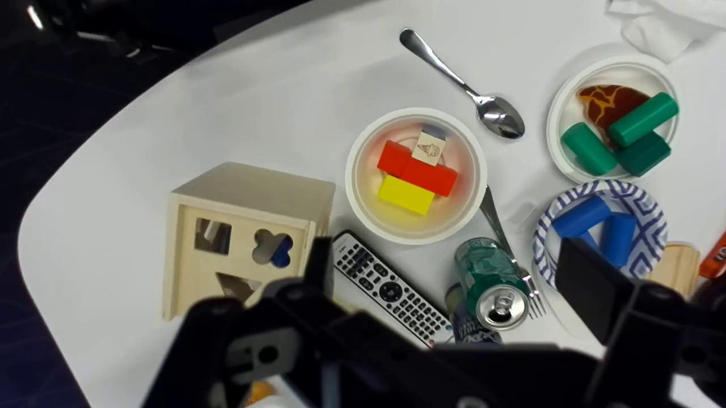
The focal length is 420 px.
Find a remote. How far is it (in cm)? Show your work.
Position in the image: (359, 262)
Edges: (378, 304), (402, 278)
Size in the image = √((402 - 378)² + (304 - 278)²) = 35 px
Physical size ≈ 4.9 cm
Distance = focal length × physical size / size in the image = 420 × 4.9 / 35 = 58.8 cm
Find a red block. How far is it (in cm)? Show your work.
Position in the image: (397, 153)
Edges: (388, 172), (400, 145)
Size in the image = √((400 - 388)² + (172 - 145)²) = 30 px
Physical size ≈ 3.5 cm
Distance = focal length × physical size / size in the image = 420 × 3.5 / 30 = 49.0 cm
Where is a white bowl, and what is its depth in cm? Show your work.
Position in the image: (409, 228)
Edges: (345, 176), (486, 176)
Size in the image = 486 - 345 = 141 px
Physical size ≈ 15.8 cm
Distance = focal length × physical size / size in the image = 420 × 15.8 / 141 = 47.1 cm
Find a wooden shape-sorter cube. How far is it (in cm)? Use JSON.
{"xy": [253, 199], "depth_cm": 41.6}
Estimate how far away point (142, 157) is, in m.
0.521
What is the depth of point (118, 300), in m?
0.584
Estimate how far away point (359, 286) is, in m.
0.555
